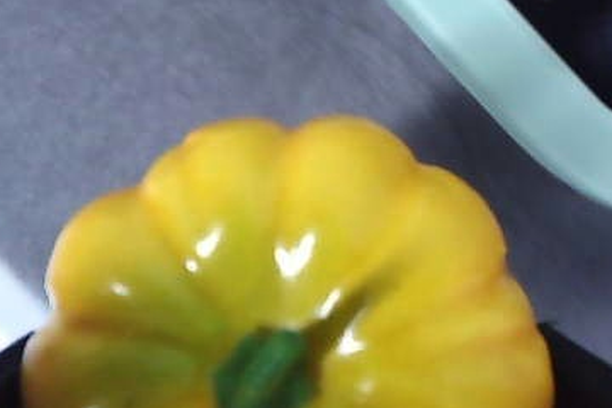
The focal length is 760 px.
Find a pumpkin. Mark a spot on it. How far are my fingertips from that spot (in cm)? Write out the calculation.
Where the fingertips would meet: pixel (291, 354), depth: about 12.3 cm
Pumpkin: pixel (291, 344), depth: about 9.1 cm
Ahead = object depth - fingertip depth = 9.1 - 12.3 = -3.2 cm
Right of the fingertips: about 0.0 cm
Down from the fingertips: about -0.9 cm
Distance = sqrt(ahead^2 + right^2 + down^2) = sqrt((-3.2)^2 + 0.0^2 + (-0.9)^2) = 3.3 cm
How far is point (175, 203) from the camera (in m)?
0.100
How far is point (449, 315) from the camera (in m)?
0.095
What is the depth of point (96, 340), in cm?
9.6
